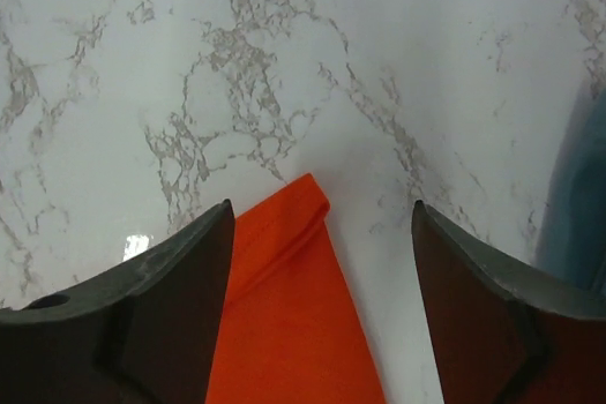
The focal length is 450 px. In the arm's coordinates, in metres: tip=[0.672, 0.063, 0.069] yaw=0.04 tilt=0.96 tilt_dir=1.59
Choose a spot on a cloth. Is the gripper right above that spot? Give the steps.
Cloth: pixel (294, 367)
Going straight down, the gripper lands at: (319, 210)
Offset right in the image ≈ -0.011 m
Offset up in the image ≈ -0.068 m
Image right, in the arm's axes = (cos(yaw), sin(yaw)) = (cos(0.04), sin(0.04)) = (0.999, 0.040)
Image up, in the arm's axes = (-sin(yaw), cos(yaw)) = (-0.040, 0.999)
Move = offset right × image right + offset up × image up = -0.011 × (0.999, 0.040) + (-0.068) × (-0.040, 0.999) = (-0.008, -0.068) m
Target = tip + move = (0.672, 0.063) + (-0.008, -0.068) = (0.664, -0.005) m
Distance to move = √((-0.008)² + (-0.068)²) = 0.068 m
Lined up (within 0.02 m)? 0.068 ≥ 0.02, so no
